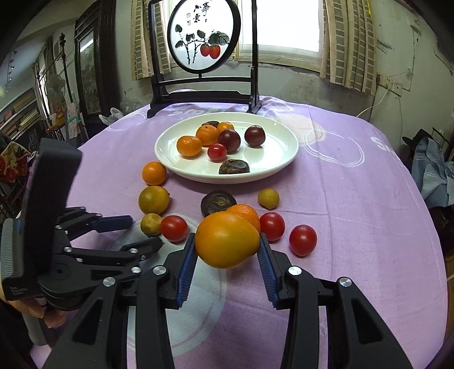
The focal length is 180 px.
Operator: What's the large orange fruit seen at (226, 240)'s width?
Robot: 3.5 cm, roughly.
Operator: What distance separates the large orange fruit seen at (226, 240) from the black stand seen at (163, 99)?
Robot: It comes to 61.3 cm.
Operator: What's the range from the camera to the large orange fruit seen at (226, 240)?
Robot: About 9.5 cm from the camera.
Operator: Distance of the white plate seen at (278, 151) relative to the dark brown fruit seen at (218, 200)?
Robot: I'd say 16.1 cm.
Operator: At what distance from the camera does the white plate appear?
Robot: The camera is 29.8 cm from the white plate.
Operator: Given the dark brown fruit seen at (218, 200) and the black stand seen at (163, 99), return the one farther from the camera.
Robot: The black stand is the more distant one.
